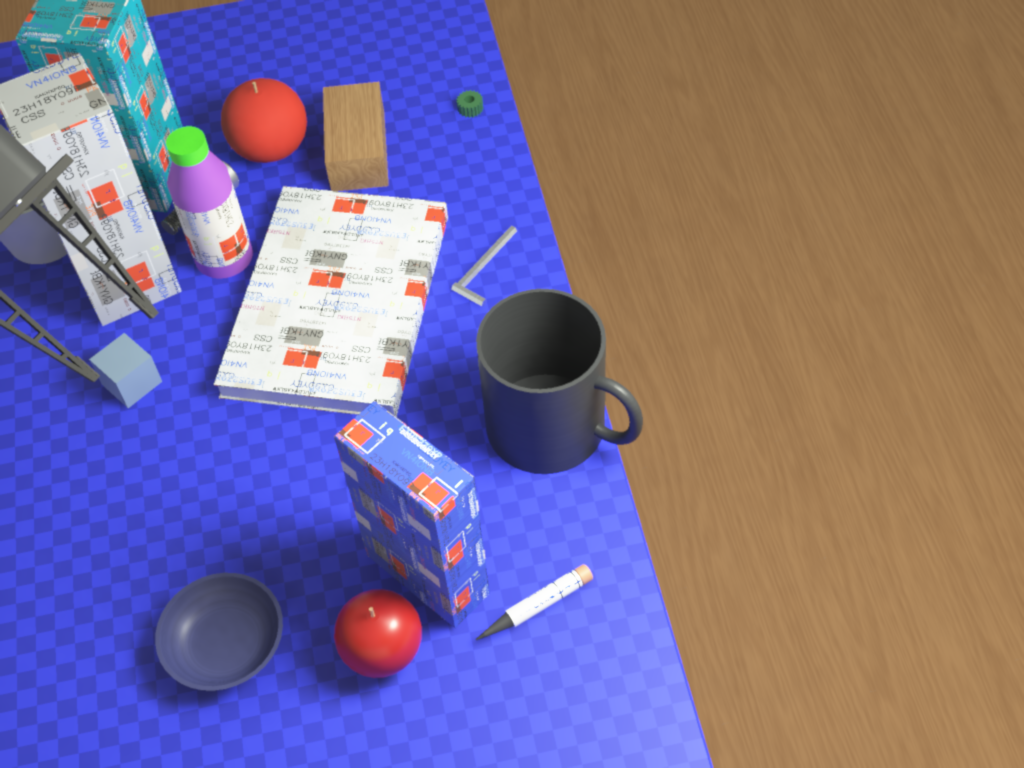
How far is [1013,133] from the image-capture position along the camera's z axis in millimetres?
2291

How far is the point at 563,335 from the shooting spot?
1070 mm

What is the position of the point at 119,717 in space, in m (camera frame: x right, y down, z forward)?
(-0.270, 0.229, 0.976)

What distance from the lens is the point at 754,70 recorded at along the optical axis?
240.2 cm

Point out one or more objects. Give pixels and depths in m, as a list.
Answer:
- marker (540, 600): 0.997 m
- box (94, 181): 1.055 m

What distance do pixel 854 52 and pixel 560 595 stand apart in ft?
5.495

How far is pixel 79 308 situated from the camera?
118.3 cm

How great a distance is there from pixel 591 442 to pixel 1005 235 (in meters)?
1.337

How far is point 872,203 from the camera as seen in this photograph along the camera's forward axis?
2.221 meters

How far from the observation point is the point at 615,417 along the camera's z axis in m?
2.017

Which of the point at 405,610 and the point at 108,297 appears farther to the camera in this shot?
the point at 108,297

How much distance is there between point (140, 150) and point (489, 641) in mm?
507

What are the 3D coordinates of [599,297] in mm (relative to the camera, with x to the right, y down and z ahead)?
(132, -130, 2141)

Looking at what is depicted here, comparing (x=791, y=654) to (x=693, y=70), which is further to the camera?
(x=693, y=70)

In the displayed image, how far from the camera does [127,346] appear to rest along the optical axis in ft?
3.657

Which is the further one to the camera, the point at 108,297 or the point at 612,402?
the point at 612,402

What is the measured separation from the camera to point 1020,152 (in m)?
2.267

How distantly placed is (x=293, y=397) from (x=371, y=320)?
0.293 feet
